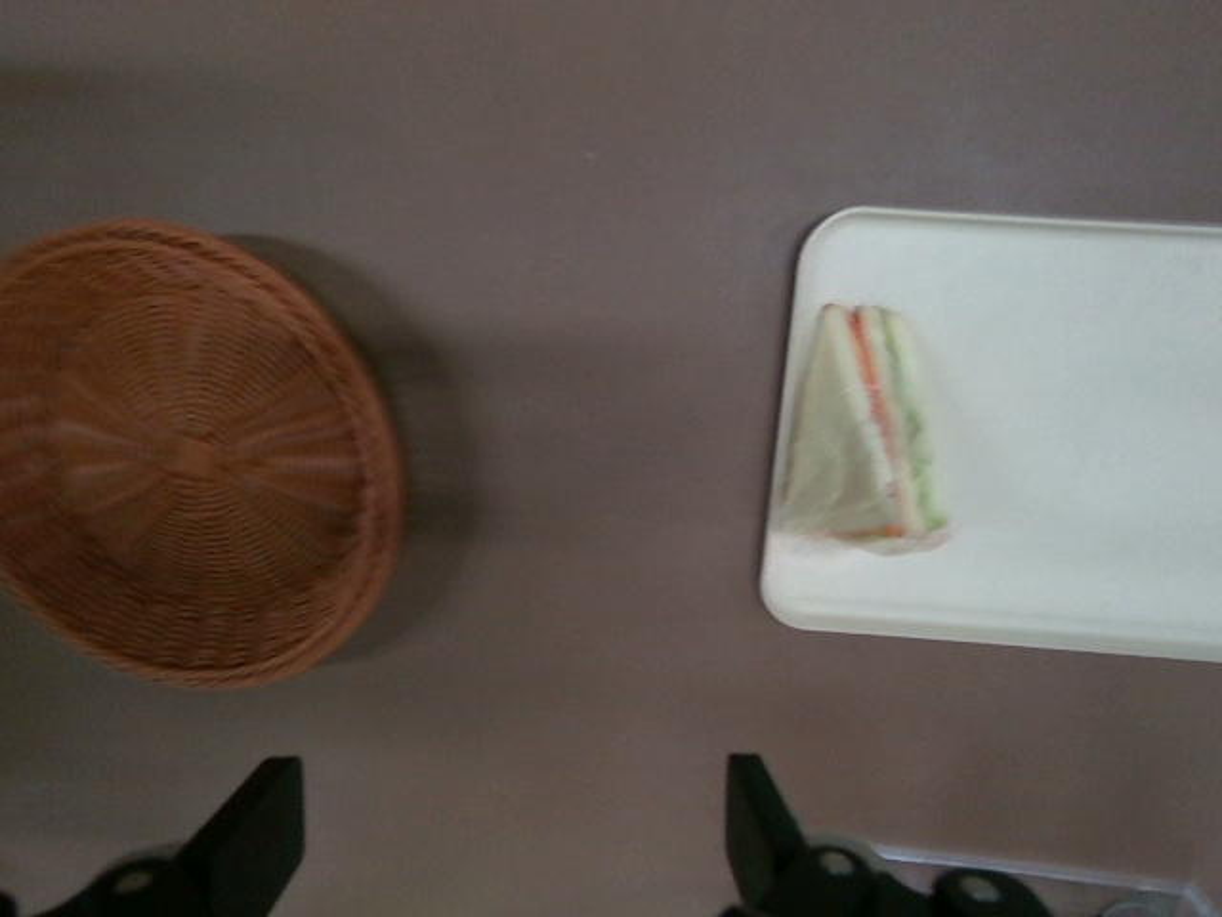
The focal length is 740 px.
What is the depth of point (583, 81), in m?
0.424
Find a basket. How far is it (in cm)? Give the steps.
Pixel: (182, 449)
Edge pixels: (203, 235), (203, 684)
Apparent span = 684 − 235 = 449 px
Real span ≈ 28.4 cm
Depth = focal length × real span / apparent span = 740 × 28.4 / 449 = 46.8 cm
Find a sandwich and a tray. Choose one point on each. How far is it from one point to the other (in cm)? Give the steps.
Sandwich: pixel (863, 432), depth ≈ 41.8 cm
Tray: pixel (1070, 575), depth ≈ 48.1 cm
Difference across the image ≈ 18.1 cm
Depth difference = 48.1 − 41.8 = 6.3 cm
Straight-line distance = √(difference across the image² + depth difference²) = √(18.1² + 6.3²) = 19.2 cm
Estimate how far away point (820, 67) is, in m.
0.414
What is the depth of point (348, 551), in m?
0.484
